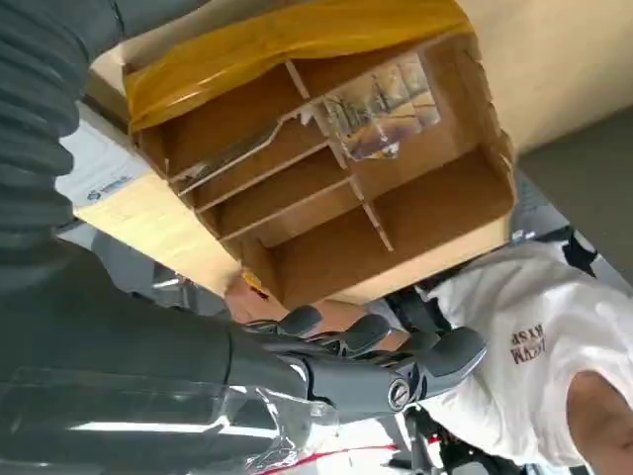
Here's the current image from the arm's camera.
The extra depth of the spot at pixel (x=426, y=180) over the spot at pixel (x=138, y=66) is 63 mm.
Along the camera's viewing axis, the spot at pixel (x=275, y=235) is 364 mm out.
distance from the spot at pixel (x=275, y=235) to the spot at pixel (x=409, y=219) is roughly 112 mm
The segment joining the spot at pixel (x=338, y=272) and the spot at pixel (x=138, y=66) has a length of 199 mm.
Looking through the camera, the spot at pixel (x=338, y=272) is about 343 mm away.
The camera is separated from the spot at pixel (x=409, y=219) by 338 mm.
